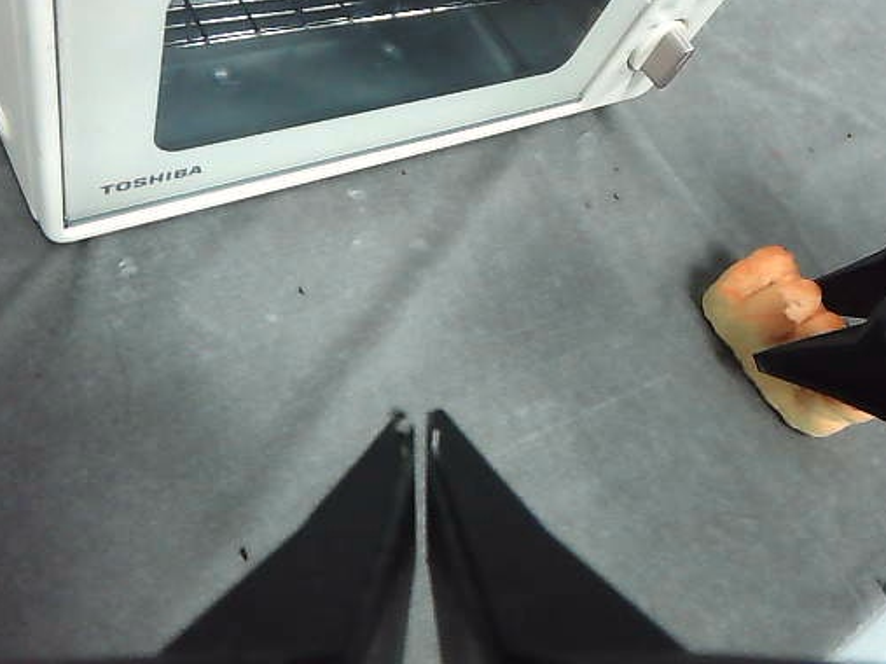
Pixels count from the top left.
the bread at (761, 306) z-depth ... 42.2 cm.
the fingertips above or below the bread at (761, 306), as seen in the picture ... Below.
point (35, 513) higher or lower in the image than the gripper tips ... Lower.
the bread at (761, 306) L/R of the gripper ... Right.
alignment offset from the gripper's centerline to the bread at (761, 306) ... 18.0 cm right / 10.7 cm down.
